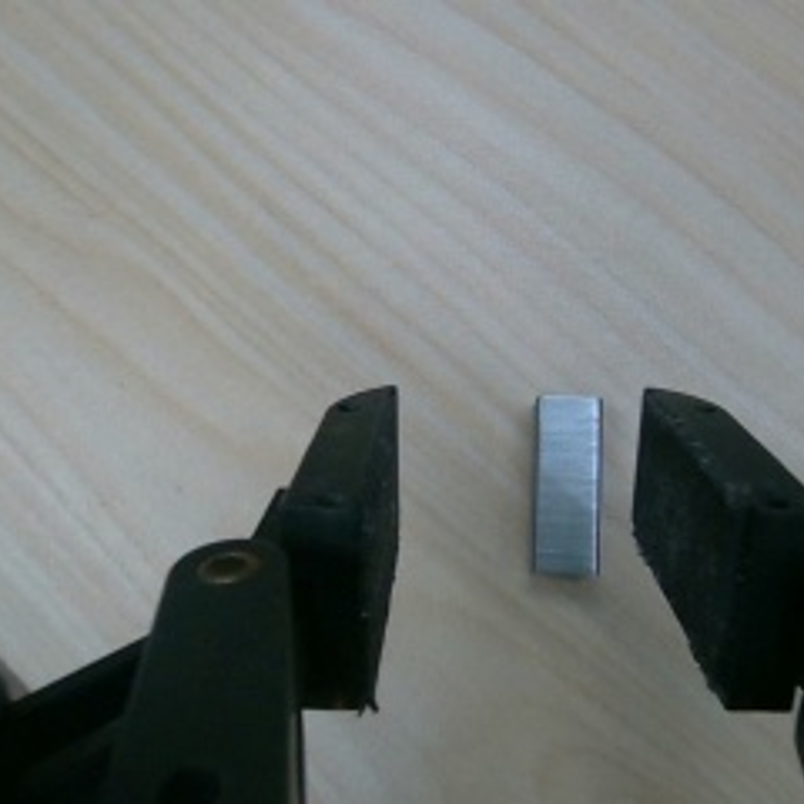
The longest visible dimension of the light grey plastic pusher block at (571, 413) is 3cm.
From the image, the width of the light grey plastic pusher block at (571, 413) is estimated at 1cm.
